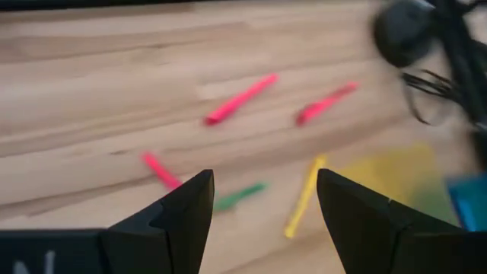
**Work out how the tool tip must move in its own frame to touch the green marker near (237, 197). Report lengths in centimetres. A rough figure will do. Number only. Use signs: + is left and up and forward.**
+2, -14, +20

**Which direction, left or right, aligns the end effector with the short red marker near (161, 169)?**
left

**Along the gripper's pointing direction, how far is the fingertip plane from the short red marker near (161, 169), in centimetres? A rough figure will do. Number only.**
19

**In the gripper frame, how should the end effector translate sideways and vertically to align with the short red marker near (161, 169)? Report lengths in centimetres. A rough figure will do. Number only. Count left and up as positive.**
+12, -9

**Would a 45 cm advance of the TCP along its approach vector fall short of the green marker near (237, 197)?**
no

